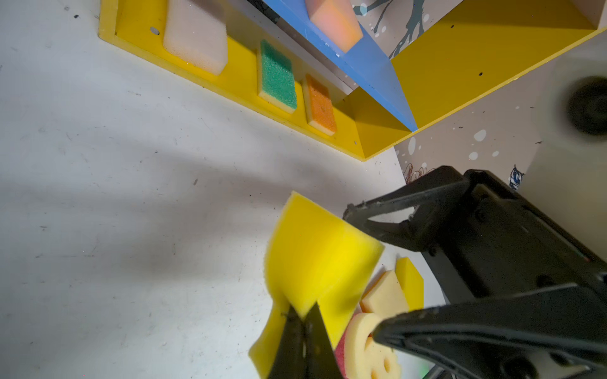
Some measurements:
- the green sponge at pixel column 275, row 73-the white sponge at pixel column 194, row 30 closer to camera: The white sponge.
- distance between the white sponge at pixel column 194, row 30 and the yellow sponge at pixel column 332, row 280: 31.4cm.
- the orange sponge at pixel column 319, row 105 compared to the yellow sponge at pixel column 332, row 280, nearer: The yellow sponge.
